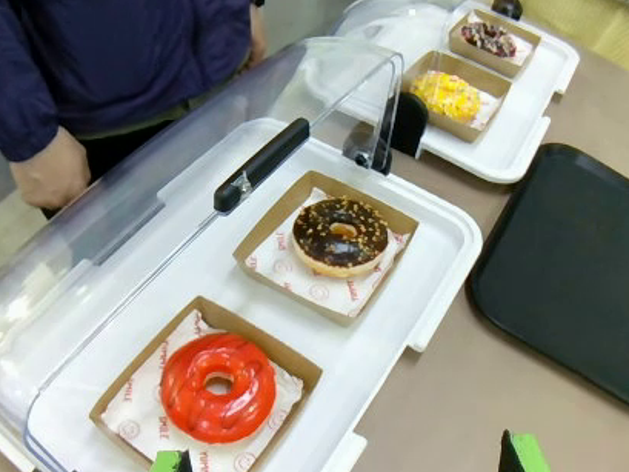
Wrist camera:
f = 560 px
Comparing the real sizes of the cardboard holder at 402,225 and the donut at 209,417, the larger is the cardboard holder.
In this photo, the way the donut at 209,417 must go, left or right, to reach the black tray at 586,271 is right.
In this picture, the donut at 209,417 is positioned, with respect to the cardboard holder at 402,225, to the left.
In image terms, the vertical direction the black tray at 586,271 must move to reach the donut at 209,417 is down.
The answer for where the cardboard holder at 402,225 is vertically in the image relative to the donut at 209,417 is up.
